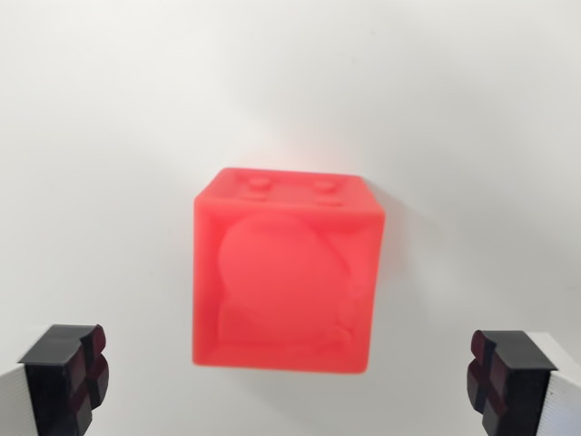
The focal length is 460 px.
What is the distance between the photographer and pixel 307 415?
0.688 feet

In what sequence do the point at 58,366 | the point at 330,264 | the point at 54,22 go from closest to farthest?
the point at 58,366 < the point at 330,264 < the point at 54,22

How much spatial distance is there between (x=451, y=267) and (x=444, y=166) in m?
0.04

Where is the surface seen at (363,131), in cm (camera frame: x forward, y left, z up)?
(17.4, -2.5, 3.3)

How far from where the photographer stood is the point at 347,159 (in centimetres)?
17.7

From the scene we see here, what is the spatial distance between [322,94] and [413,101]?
1.33 inches

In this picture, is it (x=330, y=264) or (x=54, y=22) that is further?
(x=54, y=22)

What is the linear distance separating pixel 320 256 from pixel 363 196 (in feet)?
0.09

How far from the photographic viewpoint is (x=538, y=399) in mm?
91

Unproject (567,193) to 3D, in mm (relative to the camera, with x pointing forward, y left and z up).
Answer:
(181, -106, 10)

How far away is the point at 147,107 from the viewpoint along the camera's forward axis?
17.1 centimetres

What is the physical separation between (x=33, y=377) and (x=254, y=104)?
0.377 feet

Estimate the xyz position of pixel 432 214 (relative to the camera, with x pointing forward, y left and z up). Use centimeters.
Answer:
(18.3, -5.4, 0.2)

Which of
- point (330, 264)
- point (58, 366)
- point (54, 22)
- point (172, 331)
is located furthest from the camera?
point (172, 331)

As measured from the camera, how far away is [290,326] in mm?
139

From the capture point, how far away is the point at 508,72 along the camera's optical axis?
16.8 centimetres

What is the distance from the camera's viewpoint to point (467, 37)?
16.5 centimetres

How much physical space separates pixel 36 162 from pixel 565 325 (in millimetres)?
225

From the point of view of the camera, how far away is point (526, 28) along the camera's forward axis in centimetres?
16.4

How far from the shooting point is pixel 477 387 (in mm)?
107

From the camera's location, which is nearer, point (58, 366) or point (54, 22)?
point (58, 366)

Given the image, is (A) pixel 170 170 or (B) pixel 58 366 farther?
(A) pixel 170 170

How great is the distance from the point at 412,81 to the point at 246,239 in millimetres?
88
